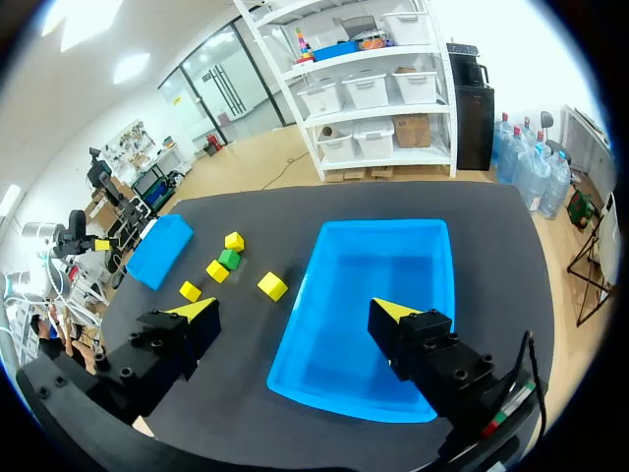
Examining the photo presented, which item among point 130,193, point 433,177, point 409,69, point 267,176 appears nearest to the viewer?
point 409,69

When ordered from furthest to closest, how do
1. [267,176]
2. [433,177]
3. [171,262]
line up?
[267,176]
[433,177]
[171,262]

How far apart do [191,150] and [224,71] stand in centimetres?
234.7

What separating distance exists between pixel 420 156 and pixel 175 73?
15.449 feet

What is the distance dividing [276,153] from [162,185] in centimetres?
266.7

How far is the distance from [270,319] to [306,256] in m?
0.124

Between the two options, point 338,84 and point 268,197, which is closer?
point 268,197

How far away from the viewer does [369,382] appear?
188mm

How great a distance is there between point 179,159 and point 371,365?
534.1 centimetres

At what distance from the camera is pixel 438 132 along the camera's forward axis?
130.8 centimetres

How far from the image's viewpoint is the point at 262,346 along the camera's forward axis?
274 millimetres

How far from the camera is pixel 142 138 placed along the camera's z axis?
326.9 centimetres

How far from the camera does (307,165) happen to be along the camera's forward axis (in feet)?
6.937

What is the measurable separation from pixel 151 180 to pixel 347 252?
4.911 metres

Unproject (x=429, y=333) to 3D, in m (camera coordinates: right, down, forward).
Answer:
(0.049, 0.040, 0.061)

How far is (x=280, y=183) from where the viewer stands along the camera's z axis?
2083mm

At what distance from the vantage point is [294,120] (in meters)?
3.286

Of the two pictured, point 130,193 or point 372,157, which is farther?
point 130,193

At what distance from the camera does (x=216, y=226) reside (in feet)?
1.805

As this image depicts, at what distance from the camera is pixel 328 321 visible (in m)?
0.264

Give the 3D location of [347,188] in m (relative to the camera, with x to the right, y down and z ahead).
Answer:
(0.099, -0.090, 0.442)

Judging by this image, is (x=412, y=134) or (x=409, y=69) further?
(x=412, y=134)

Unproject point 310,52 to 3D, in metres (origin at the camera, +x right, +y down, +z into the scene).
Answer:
(0.051, -1.147, 0.982)
